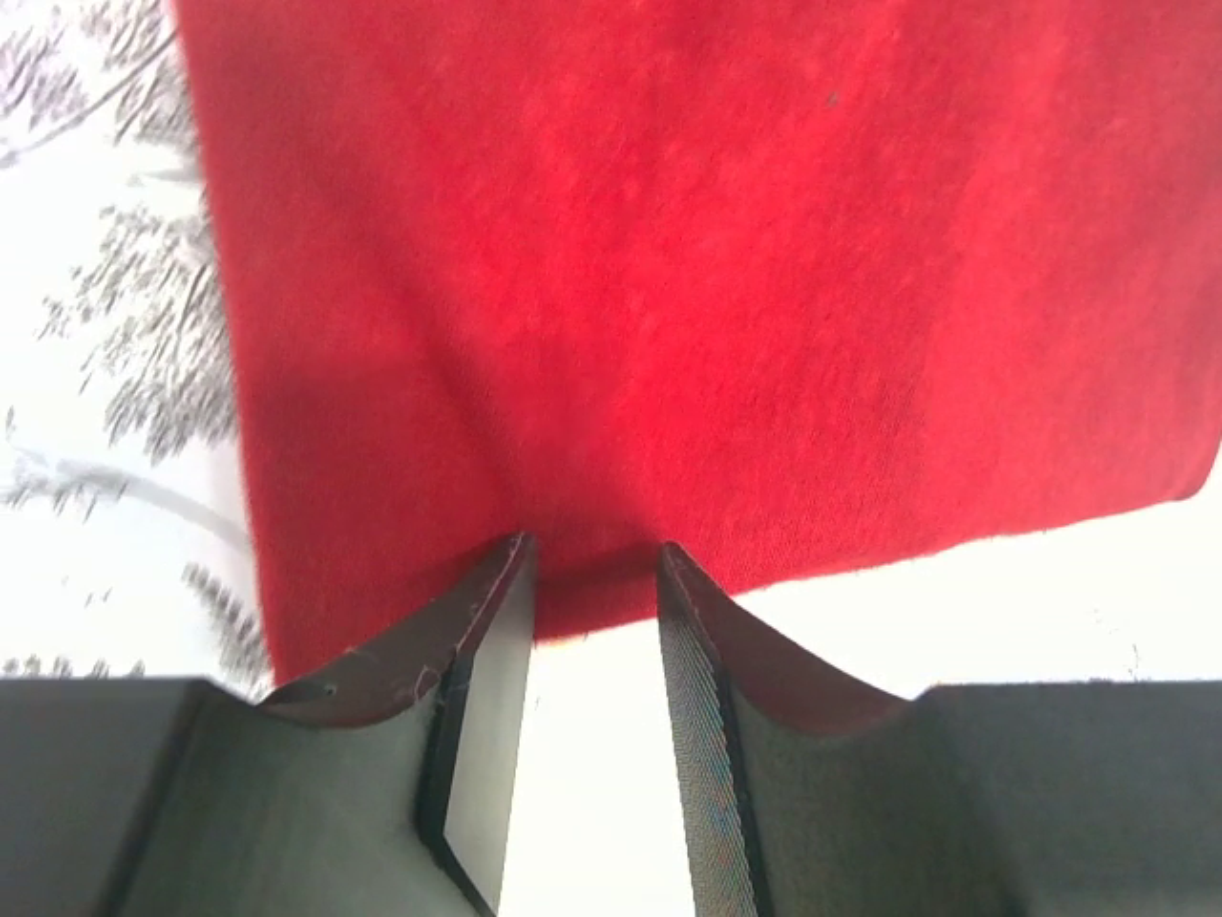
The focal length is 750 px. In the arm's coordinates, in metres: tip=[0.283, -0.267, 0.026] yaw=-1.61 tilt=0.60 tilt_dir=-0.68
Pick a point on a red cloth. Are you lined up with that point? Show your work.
Red cloth: at (787, 287)
Where the gripper would land if lowered straight down: (573, 536)
Offset right in the picture ≈ 0.046 m
Offset up in the picture ≈ 0.049 m
Picture right, in the arm's axes = (cos(yaw), sin(yaw)) = (cos(-1.61), sin(-1.61)) = (-0.039, -0.999)
Picture up, in the arm's axes = (-sin(yaw), cos(yaw)) = (0.999, -0.039)
Move = offset right × picture right + offset up × picture up = 0.046 × (-0.039, -0.999) + 0.049 × (0.999, -0.039) = (0.047, -0.048) m
New position = tip + move = (0.283, -0.267) + (0.047, -0.048) = (0.330, -0.315) m
Distance to move = √(0.047² + (-0.048)²) = 0.067 m
Lined up (within 0.02 m)? 0.067 ≥ 0.02, so no
